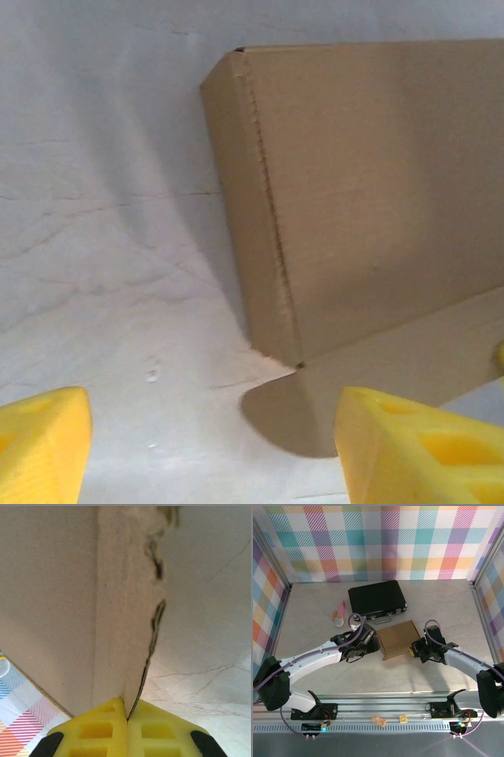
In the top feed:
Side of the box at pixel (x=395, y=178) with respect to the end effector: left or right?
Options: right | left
right
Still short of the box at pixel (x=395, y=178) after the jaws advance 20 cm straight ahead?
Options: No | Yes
No
